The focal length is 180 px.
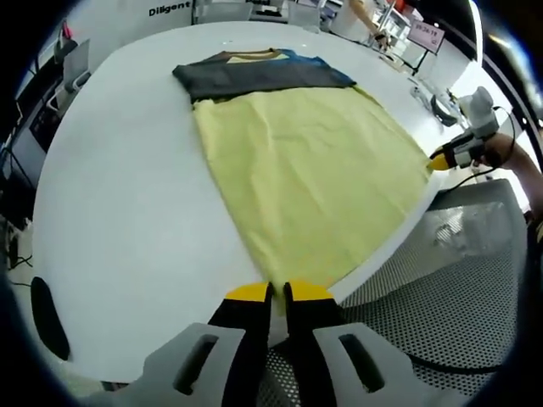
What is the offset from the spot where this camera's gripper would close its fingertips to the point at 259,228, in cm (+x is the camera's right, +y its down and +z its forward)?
(-1.0, -3.1, 1.4)

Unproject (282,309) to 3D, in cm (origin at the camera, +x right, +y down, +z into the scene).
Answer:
(0.5, 7.8, 11.5)

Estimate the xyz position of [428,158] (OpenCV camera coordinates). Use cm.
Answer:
(31.2, -9.2, 26.2)

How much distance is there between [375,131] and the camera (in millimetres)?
240

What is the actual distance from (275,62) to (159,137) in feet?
0.890

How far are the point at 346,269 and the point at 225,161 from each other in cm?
14.3

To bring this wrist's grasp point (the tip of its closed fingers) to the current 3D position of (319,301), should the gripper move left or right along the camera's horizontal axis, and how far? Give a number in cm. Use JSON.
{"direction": "right", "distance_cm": 2.5}

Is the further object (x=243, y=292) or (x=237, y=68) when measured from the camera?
(x=237, y=68)

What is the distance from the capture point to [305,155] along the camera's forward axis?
0.592 feet

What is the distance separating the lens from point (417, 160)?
242 millimetres

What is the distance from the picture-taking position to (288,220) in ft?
0.477

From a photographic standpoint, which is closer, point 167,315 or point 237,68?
point 167,315

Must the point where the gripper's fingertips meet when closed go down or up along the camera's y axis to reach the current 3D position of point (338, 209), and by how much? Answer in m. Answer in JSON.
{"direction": "up", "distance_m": 0.045}

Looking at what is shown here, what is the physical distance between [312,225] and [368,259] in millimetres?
64

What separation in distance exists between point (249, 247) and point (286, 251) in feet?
0.092

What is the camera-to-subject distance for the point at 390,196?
0.605 ft

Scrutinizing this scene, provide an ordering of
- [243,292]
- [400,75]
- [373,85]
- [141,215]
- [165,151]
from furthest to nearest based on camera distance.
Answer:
1. [400,75]
2. [373,85]
3. [165,151]
4. [141,215]
5. [243,292]

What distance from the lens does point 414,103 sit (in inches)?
17.27

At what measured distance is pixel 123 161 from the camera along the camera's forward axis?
0.448ft

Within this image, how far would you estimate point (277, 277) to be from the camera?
0.124m

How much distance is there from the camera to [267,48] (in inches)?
13.25

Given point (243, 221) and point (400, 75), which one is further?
point (400, 75)

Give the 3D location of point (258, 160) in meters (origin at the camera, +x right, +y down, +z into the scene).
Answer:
(-0.016, -0.039, 0.163)

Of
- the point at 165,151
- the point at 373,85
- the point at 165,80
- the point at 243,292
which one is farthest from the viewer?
the point at 373,85

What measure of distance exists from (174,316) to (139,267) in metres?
0.046

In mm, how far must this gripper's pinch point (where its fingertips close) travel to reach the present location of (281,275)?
7

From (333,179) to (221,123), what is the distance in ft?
0.430
